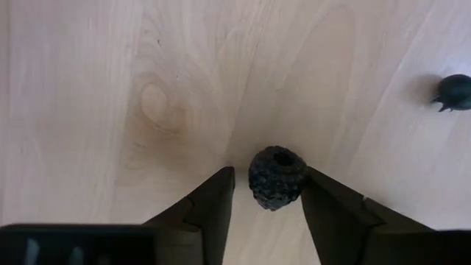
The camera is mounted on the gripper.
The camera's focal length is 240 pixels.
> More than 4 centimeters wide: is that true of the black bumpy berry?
No.
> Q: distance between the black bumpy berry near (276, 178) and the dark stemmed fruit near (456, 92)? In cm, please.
About 8.2 centimeters.
